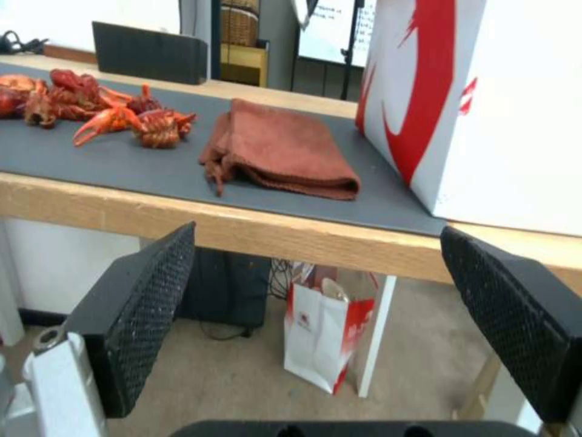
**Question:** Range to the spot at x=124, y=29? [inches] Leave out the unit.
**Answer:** 24.8

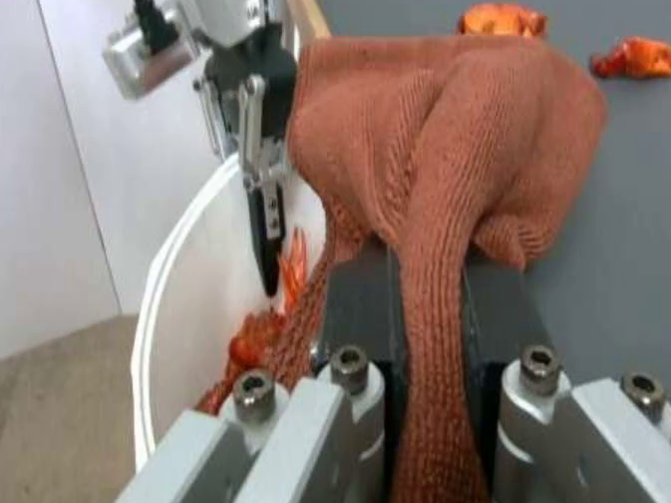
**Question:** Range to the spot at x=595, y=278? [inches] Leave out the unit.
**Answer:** 7.2

